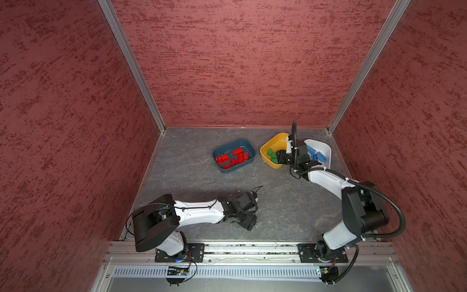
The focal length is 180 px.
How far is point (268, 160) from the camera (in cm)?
99.2
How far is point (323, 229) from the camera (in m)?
0.827
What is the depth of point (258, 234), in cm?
81.2
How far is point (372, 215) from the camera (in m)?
0.467
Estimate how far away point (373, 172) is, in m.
0.892
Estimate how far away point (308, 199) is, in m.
0.918
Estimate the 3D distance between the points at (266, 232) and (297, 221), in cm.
16.0
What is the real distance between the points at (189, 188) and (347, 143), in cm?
98.7
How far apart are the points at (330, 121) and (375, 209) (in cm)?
86.7
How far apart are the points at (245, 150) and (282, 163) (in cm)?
31.4
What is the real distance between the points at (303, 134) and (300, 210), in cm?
53.5
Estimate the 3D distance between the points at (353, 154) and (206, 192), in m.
0.876
